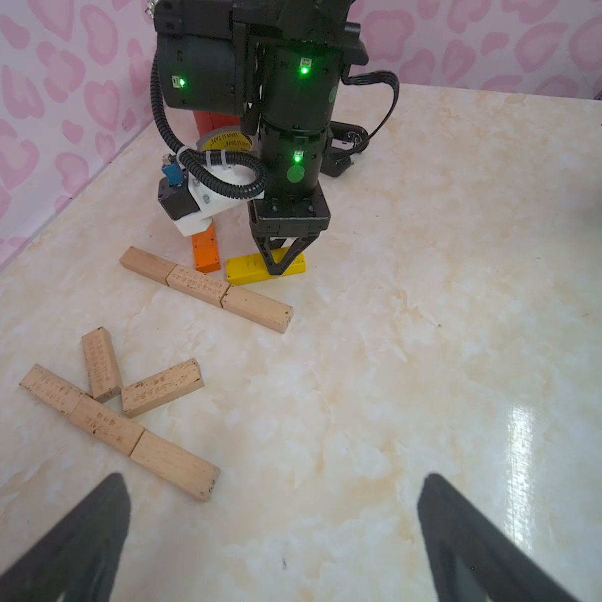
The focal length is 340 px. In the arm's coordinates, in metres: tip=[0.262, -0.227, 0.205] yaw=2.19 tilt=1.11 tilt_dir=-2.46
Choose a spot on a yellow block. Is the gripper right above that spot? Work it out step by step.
Yellow block: at (244, 269)
Going straight down, the gripper lands at: (307, 536)
Error right in the image: about -0.055 m
Error up in the image: about 0.237 m
Image right, in the arm's axes = (cos(yaw), sin(yaw)) = (cos(2.19), sin(2.19)) = (-0.580, 0.814)
Image up, in the arm's axes = (-sin(yaw), cos(yaw)) = (-0.814, -0.580)
Move = error right * image right + error up * image up = -0.055 * (-0.580, 0.814) + 0.237 * (-0.814, -0.580) = (-0.161, -0.182) m
Goal = tip + move = (0.262, -0.227) + (-0.161, -0.182) = (0.101, -0.409) m
Distance to move = sqrt((-0.161)^2 + (-0.182)^2) = 0.243 m
Lined up (within 0.02 m)? 0.243 >= 0.02, so no
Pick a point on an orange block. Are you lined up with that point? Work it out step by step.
Orange block: at (206, 252)
Going straight down, the gripper lands at: (307, 536)
Error right in the image: about -0.102 m
Error up in the image: about 0.268 m
Image right, in the arm's axes = (cos(yaw), sin(yaw)) = (cos(2.19), sin(2.19)) = (-0.580, 0.814)
Image up, in the arm's axes = (-sin(yaw), cos(yaw)) = (-0.814, -0.580)
Move = error right * image right + error up * image up = -0.102 * (-0.580, 0.814) + 0.268 * (-0.814, -0.580) = (-0.159, -0.238) m
Goal = tip + move = (0.262, -0.227) + (-0.159, -0.238) = (0.103, -0.465) m
Distance to move = sqrt((-0.159)^2 + (-0.238)^2) = 0.286 m
Lined up (within 0.02 m)? 0.286 >= 0.02, so no
